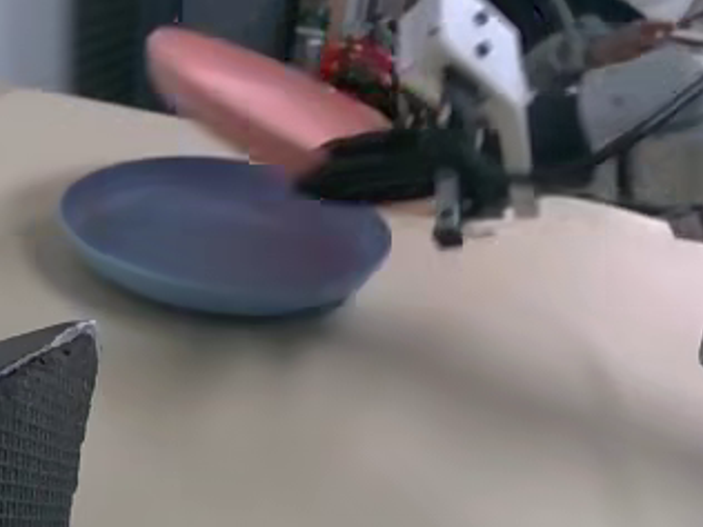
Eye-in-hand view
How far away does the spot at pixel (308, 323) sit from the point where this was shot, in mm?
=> Roughly 458 millimetres.
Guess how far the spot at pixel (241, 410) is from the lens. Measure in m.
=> Roughly 0.384 metres.
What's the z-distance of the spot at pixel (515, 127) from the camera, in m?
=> Roughly 0.399 metres.
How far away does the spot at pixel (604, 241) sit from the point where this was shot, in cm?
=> Roughly 63.3 centimetres.
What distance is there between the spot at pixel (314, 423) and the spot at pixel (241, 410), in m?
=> Roughly 0.033 metres.
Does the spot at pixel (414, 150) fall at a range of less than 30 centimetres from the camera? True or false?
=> False.
